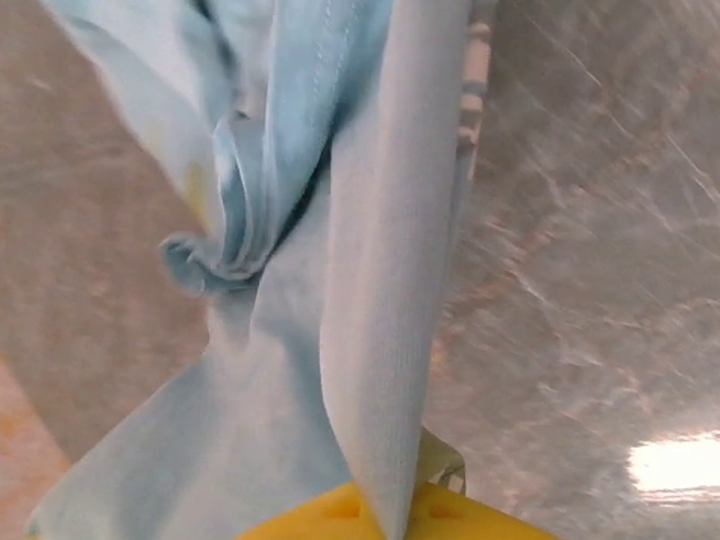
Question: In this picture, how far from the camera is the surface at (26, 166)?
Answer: 42.9 cm

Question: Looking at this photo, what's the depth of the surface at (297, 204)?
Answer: 23.3 cm

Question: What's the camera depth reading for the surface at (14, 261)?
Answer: 51.2 cm

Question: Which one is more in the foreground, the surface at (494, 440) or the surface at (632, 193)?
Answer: the surface at (632, 193)

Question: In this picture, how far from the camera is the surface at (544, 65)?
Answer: 18.2 cm

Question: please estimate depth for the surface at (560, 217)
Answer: 19.7 cm

